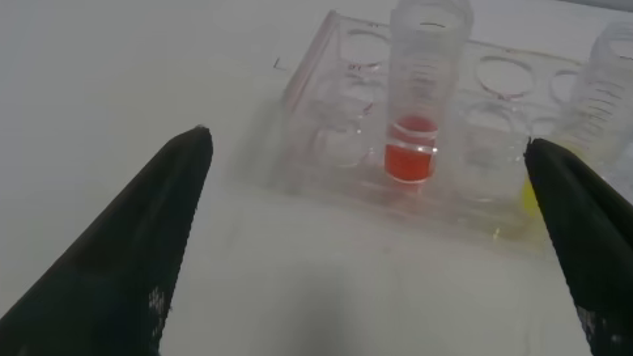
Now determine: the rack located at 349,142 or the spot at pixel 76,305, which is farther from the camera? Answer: Checking the rack located at 349,142 against the spot at pixel 76,305, the farther from the camera turns out to be the rack located at 349,142.
